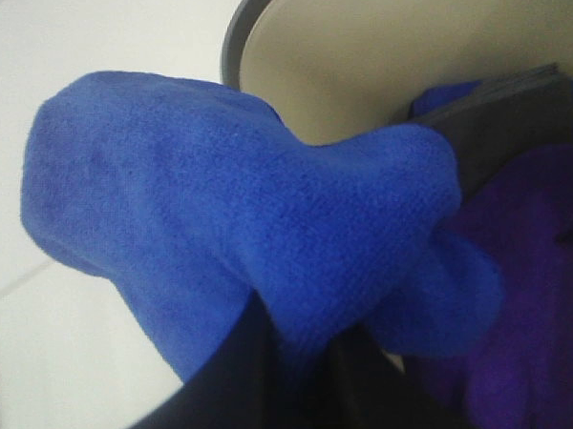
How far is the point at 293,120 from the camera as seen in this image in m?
0.291

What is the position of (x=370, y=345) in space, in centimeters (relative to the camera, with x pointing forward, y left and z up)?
(9.1, -1.6, -2.5)

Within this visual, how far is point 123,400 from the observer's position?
48.3cm

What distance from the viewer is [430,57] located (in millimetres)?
326

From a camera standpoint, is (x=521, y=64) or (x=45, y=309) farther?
(x=45, y=309)

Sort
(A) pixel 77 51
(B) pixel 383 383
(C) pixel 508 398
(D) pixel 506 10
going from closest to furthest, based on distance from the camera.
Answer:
(B) pixel 383 383
(C) pixel 508 398
(D) pixel 506 10
(A) pixel 77 51

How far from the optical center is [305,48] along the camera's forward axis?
290 mm

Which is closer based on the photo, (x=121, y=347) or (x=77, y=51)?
(x=121, y=347)

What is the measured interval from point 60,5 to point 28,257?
39.0cm

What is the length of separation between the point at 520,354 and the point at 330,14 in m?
0.227

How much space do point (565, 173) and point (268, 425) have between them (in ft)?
0.899

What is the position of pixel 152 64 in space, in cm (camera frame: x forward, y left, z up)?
(58.8, 16.5, 18.5)

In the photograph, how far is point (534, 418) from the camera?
0.270 m

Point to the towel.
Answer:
(225, 218)

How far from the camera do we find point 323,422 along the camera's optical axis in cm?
9.6

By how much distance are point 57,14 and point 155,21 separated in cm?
22.1

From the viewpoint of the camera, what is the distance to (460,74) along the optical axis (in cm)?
34.3

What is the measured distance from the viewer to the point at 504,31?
12.66 inches
